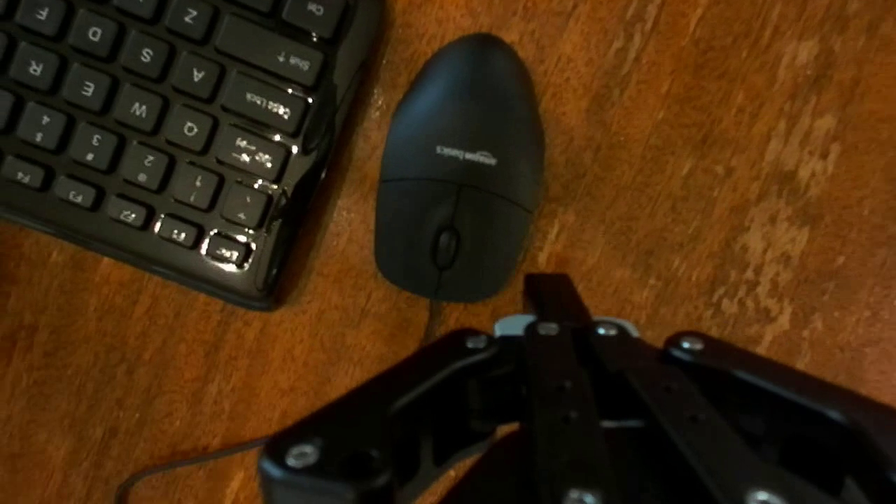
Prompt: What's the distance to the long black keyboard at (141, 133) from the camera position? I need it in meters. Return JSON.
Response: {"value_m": 0.188}

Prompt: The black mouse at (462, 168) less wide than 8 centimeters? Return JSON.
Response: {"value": true}

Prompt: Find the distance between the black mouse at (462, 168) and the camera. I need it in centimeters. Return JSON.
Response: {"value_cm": 18.1}

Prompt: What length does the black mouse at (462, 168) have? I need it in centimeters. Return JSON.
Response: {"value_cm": 10.4}

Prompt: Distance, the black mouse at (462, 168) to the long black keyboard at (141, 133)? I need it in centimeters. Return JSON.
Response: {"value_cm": 11.8}

